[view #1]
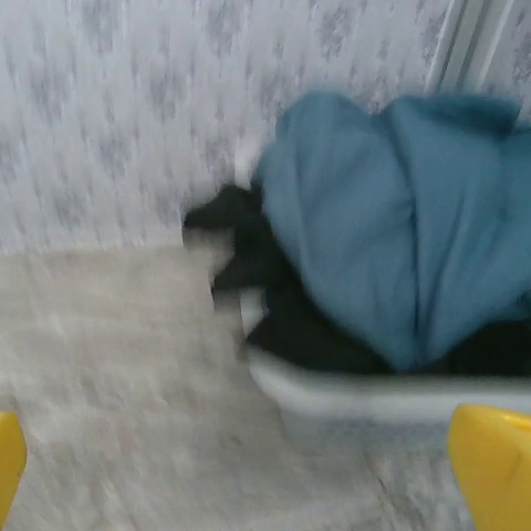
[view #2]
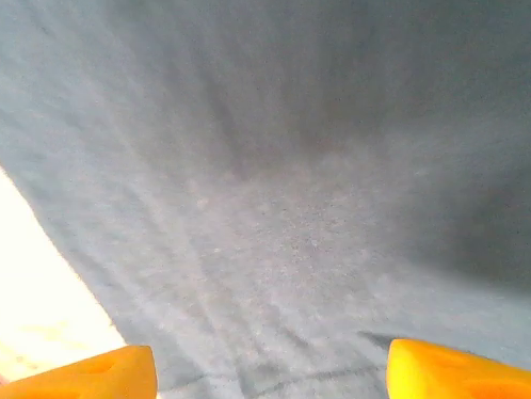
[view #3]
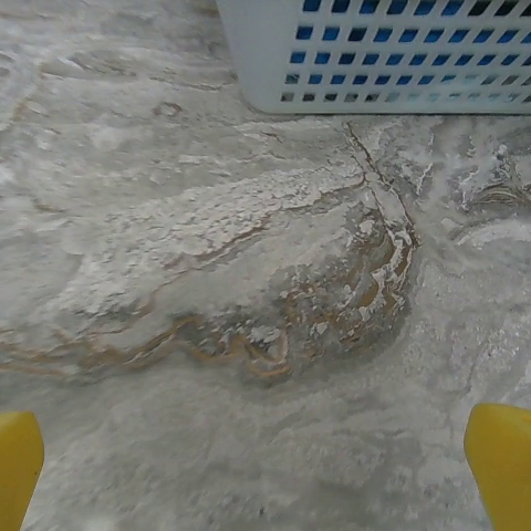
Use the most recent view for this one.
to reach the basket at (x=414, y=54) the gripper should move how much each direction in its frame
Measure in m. 0.069 meters right; 0.075 meters up; 0.132 meters forward
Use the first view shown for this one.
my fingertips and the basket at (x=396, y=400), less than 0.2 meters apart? yes
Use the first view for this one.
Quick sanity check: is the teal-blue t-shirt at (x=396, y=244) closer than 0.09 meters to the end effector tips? no
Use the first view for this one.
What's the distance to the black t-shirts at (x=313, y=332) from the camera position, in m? around 0.251 meters
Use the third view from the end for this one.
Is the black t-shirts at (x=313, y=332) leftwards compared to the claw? no
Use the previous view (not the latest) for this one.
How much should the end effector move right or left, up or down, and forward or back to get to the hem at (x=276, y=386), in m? 0.004 meters right; 0.081 meters down; 0.065 meters forward
